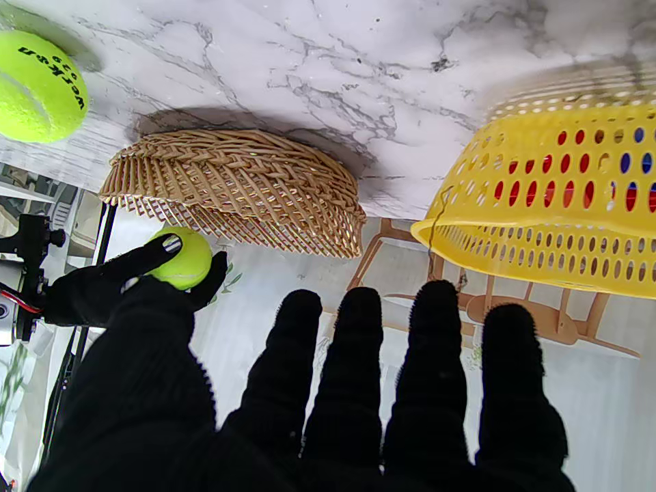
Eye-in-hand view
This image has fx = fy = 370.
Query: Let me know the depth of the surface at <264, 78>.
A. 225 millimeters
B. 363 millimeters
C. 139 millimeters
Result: A
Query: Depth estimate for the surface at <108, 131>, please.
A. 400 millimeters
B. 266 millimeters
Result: A
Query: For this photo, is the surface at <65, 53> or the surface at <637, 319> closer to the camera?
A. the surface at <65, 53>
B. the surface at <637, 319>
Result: A
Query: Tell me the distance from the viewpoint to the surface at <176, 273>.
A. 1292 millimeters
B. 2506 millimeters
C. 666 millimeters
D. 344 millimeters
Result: D
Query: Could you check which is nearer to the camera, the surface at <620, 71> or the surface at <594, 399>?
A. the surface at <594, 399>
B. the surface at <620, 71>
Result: B
